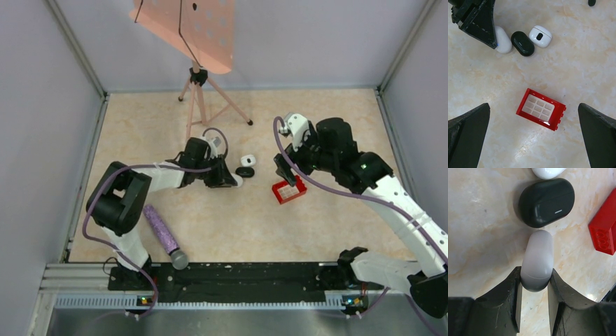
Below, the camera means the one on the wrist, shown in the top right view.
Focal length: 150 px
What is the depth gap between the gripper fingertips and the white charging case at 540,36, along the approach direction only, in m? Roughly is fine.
Estimated 0.24 m.
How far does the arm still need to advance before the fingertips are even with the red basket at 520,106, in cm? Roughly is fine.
Roughly 10 cm.
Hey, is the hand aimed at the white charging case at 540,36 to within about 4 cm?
No
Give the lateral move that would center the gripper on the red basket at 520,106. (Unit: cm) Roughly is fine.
For the red basket at 520,106: 3 cm left.
